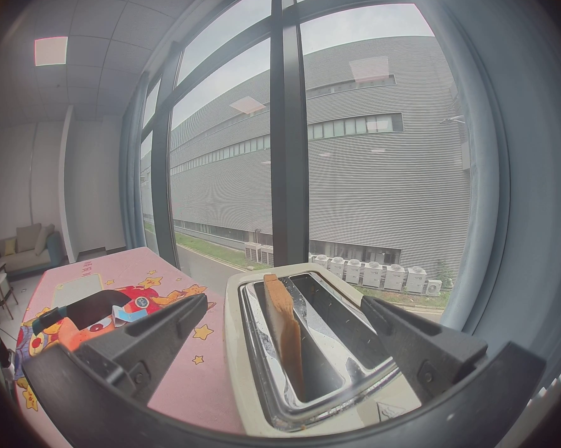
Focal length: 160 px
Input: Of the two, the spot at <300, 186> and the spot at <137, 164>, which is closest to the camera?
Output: the spot at <300, 186>
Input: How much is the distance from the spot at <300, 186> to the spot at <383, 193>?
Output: 11.4in
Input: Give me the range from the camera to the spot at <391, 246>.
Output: 18.9in
